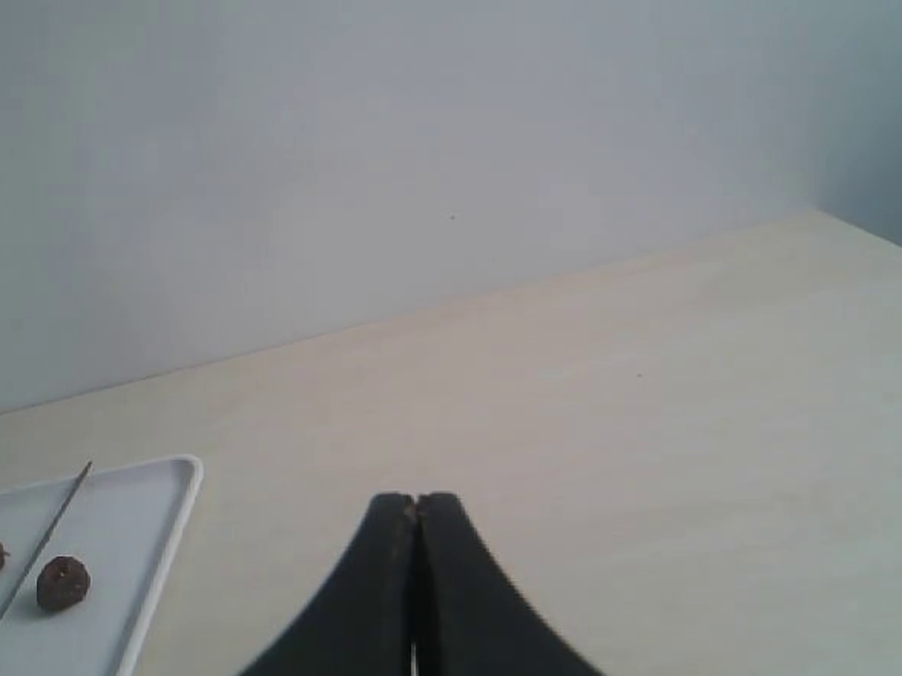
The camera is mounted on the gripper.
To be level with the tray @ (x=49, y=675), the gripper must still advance 20.5 centimetres.
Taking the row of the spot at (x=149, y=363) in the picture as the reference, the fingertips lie below it.
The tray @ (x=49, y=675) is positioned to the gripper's left.
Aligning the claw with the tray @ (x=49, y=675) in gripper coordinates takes 18.2 centimetres to the left and 22.6 centimetres down.
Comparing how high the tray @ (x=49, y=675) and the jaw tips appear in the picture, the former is lower.
